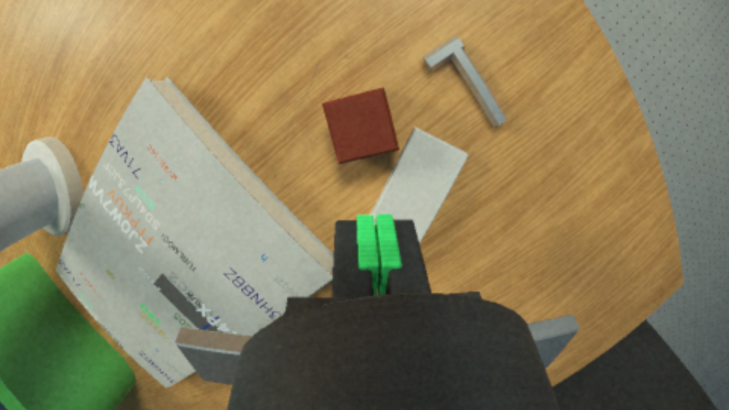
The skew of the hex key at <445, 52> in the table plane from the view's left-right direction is 55 degrees.
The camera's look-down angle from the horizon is 70 degrees.
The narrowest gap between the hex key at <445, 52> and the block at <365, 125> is 2.6 centimeters.
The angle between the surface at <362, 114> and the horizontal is 0 degrees.
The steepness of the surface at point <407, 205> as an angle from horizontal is 0 degrees.
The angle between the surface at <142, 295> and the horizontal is 0 degrees.
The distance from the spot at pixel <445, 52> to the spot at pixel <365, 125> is 5.8 centimeters.
